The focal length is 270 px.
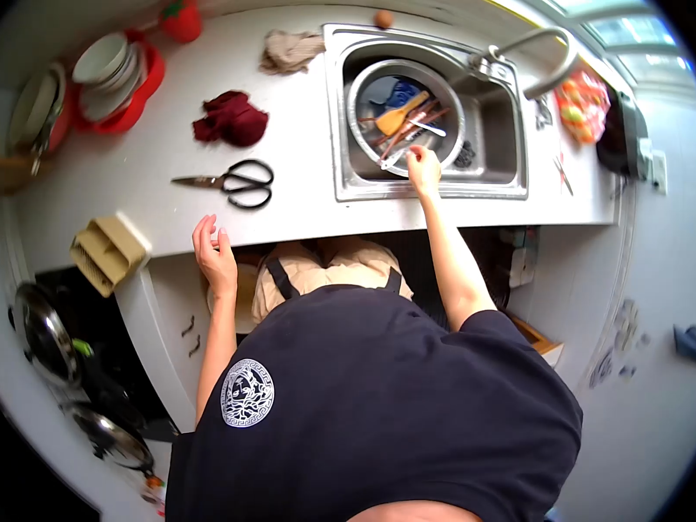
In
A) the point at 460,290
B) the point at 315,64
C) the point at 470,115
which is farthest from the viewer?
the point at 470,115

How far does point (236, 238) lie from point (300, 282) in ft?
0.606

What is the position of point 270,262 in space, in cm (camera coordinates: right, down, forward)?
(-18.2, 0.2, 61.8)

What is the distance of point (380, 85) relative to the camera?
0.625 meters

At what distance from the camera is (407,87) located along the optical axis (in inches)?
24.44

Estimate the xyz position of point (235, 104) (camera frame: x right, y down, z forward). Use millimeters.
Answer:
(-209, -301, 413)

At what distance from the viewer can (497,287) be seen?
1.576 m

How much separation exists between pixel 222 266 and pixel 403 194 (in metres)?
0.409

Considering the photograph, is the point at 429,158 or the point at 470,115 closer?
the point at 429,158

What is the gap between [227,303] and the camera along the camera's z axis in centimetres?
40.9

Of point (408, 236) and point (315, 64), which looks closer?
point (315, 64)

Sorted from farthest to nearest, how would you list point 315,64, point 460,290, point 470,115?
point 470,115, point 315,64, point 460,290

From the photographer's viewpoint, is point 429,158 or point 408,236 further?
point 408,236

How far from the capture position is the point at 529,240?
133.3cm

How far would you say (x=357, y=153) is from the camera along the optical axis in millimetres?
746

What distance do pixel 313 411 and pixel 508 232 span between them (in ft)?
5.009

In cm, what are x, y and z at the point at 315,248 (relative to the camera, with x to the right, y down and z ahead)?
(-9.2, -3.7, 76.0)

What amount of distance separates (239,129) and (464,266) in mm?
458

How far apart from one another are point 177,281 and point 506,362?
3.549ft

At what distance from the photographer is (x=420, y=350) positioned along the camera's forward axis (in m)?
0.208

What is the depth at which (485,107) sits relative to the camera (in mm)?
657

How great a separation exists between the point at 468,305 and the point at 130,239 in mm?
649

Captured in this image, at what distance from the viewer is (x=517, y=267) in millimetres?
1361
